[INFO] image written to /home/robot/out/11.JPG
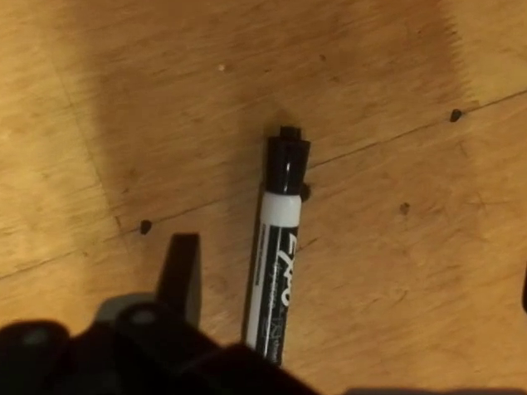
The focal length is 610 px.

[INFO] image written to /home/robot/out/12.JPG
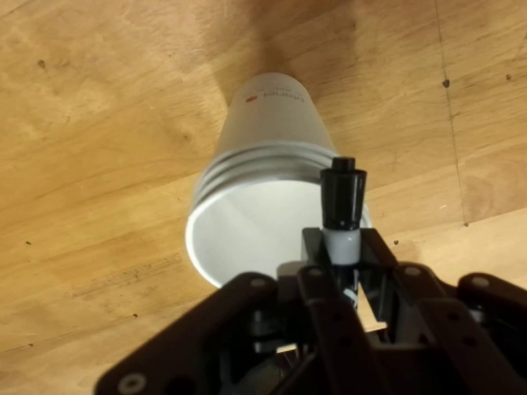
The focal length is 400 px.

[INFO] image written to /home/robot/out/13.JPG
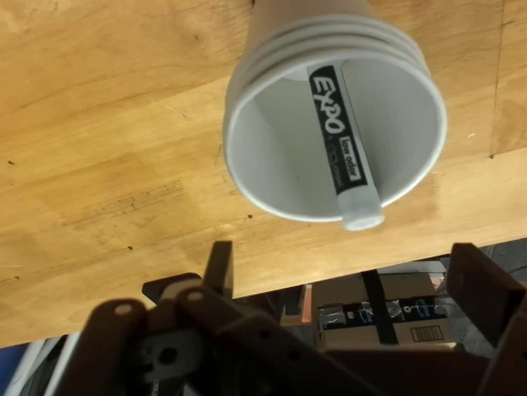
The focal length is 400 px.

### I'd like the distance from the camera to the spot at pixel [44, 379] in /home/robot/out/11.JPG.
3.8 inches

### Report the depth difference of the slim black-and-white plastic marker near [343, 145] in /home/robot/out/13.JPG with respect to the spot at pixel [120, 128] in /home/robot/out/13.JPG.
-6.0 inches

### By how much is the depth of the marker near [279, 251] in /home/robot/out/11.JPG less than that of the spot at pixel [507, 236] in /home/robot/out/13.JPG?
7.2 inches

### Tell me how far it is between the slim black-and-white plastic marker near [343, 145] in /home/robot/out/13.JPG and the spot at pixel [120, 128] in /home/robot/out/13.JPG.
8.4 inches

